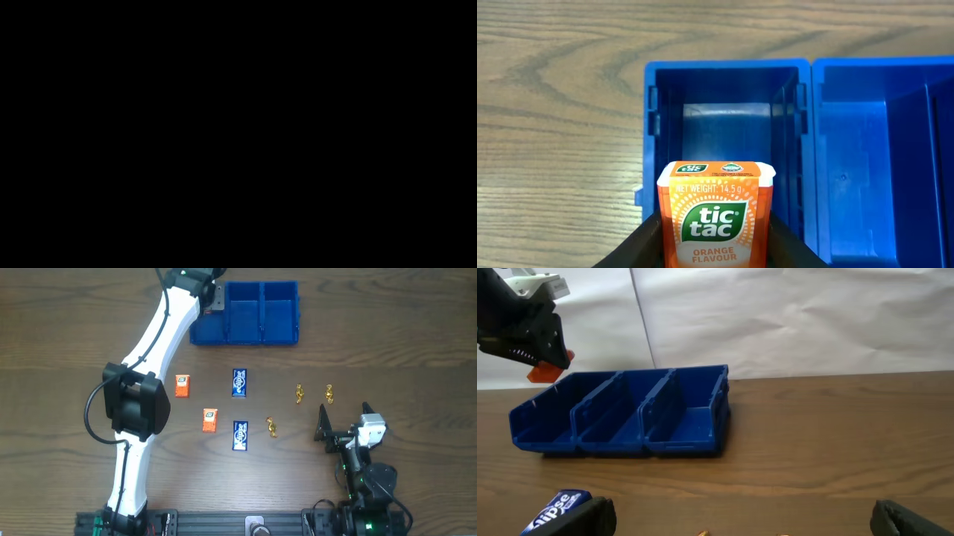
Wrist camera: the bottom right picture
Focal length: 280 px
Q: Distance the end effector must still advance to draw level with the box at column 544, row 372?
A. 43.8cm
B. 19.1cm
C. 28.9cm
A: C.
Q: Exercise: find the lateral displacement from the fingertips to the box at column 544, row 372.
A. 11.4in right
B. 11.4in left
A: B.
